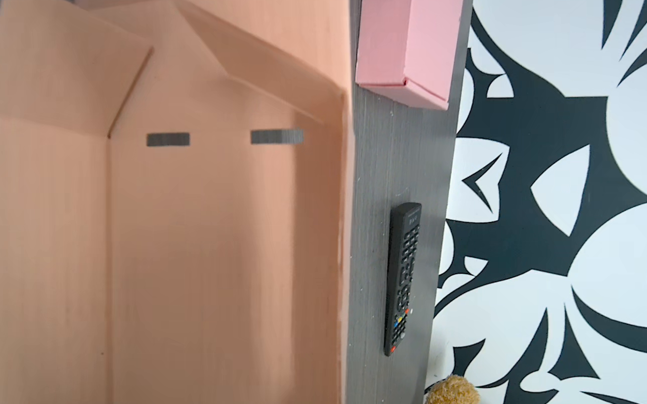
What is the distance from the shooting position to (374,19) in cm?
26.4

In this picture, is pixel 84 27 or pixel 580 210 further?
pixel 580 210

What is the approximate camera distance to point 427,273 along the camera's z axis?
1.608 feet

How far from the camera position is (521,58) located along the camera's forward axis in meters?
0.481

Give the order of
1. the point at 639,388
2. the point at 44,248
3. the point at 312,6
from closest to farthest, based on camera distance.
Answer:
1. the point at 312,6
2. the point at 44,248
3. the point at 639,388

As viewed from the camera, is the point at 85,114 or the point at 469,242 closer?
the point at 85,114

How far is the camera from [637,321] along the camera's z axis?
0.426m

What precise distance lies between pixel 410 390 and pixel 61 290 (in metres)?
0.519

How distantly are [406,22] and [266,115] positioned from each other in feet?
0.584

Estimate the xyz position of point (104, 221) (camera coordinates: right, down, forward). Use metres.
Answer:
(-0.091, 0.008, 0.145)

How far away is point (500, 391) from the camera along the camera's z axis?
0.541m

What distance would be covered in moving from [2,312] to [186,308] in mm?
56

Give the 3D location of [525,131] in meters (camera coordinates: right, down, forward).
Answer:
(0.293, -0.094, 0.486)

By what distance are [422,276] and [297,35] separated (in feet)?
1.395

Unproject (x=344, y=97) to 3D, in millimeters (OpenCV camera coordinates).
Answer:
(6, -25, 89)

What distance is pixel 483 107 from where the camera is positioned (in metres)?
0.514

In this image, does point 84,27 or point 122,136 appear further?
point 122,136

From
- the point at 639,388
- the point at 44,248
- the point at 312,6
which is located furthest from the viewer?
the point at 639,388

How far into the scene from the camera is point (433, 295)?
0.539 m

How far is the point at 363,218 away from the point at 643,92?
395 mm

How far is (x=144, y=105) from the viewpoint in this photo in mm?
138

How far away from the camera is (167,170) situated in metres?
0.135

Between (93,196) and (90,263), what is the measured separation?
2.5 centimetres
